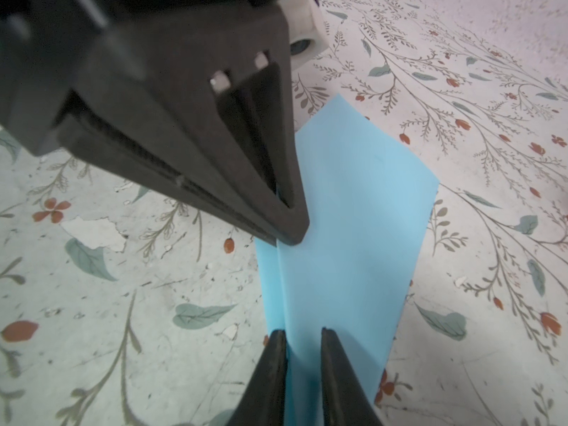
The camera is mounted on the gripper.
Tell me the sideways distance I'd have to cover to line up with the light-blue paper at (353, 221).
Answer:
Right by 3.0 centimetres.
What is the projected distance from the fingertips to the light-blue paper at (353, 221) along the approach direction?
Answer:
5.8 centimetres.
